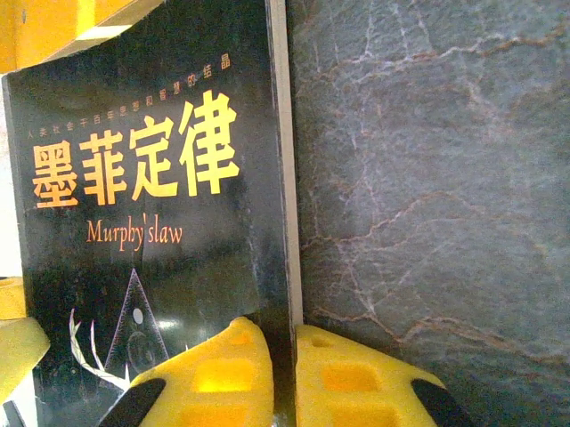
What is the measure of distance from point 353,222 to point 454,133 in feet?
0.10

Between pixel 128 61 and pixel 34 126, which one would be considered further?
pixel 34 126

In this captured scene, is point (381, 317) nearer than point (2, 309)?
Yes

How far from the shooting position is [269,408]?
6.0 cm

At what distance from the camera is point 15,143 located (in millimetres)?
154

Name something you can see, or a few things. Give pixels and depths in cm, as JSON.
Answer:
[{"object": "cover", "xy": [152, 178], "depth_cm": 10.9}]

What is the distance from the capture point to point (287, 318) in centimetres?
8.4

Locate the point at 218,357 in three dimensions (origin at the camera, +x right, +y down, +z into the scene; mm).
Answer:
(-15, 30, 72)

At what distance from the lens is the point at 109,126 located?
0.12m

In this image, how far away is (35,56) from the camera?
22.3cm

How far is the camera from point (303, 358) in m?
0.07

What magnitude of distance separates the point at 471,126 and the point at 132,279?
0.363ft

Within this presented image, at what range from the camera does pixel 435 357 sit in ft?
0.23

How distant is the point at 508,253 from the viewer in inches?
2.42

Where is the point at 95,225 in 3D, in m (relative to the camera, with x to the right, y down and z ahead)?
(-0.072, 0.006, 0.129)

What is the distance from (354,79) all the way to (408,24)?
15 mm

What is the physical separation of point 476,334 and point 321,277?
3.7 centimetres
